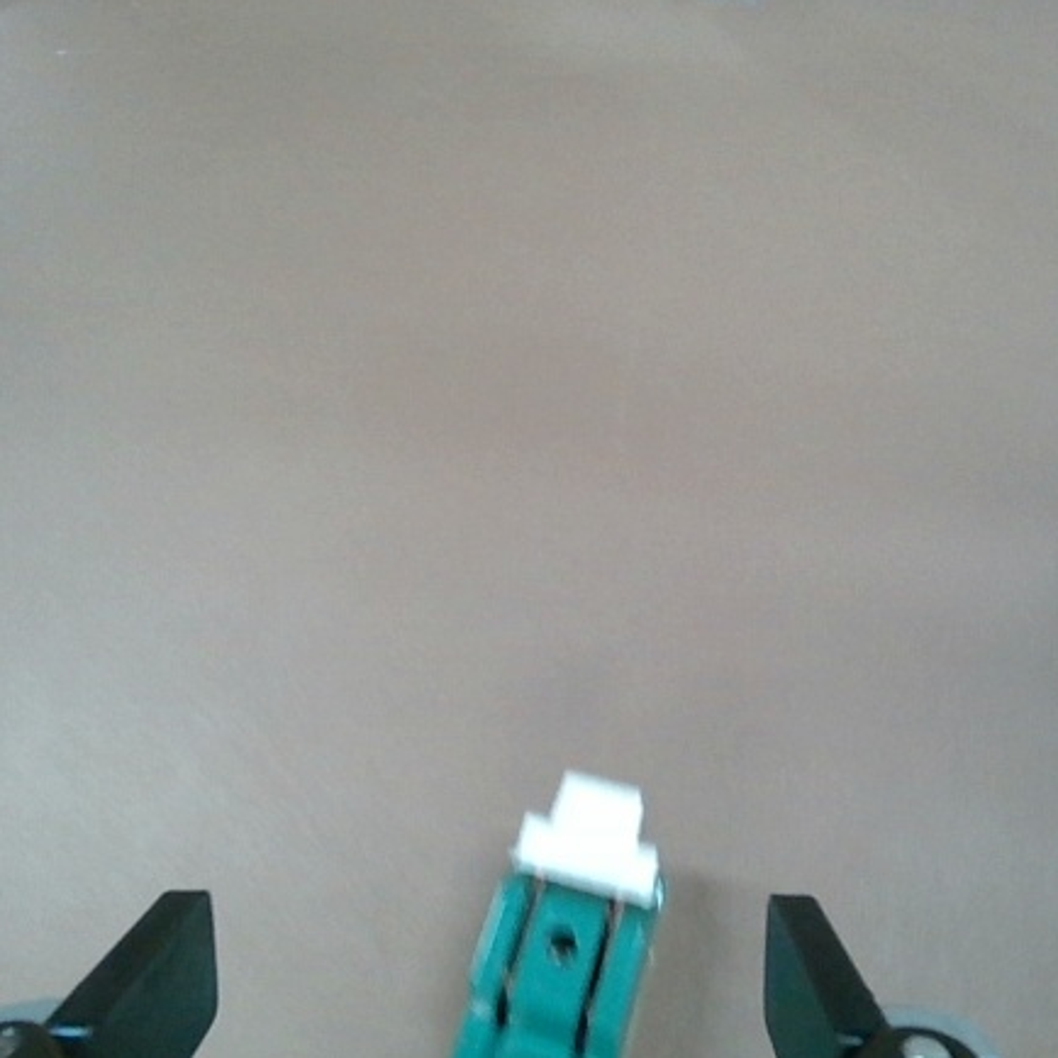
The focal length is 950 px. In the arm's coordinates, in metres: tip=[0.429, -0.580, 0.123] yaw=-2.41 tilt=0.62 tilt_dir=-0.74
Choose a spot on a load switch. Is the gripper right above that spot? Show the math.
Load switch: pixel (561, 1008)
Going straight down, the gripper lands at: (538, 1007)
Offset right in the image ≈ 0.006 m
Offset up in the image ≈ 0.000 m
Image right, in the arm's axes = (cos(yaw), sin(yaw)) = (cos(-2.41), sin(-2.41)) = (-0.744, -0.668)
Image up, in the arm's axes = (-sin(yaw), cos(yaw)) = (0.668, -0.744)
Move = offset right × image right + offset up × image up = 0.006 × (-0.744, -0.668) + 0.000 × (0.668, -0.744) = (-0.004, -0.004) m
Target = tip + move = (0.429, -0.580) + (-0.004, -0.004) = (0.425, -0.584) m
Distance to move = √((-0.004)² + (-0.004)²) = 0.006 m
Lined up (within 0.02 m)? 0.006 < 0.02, so yes
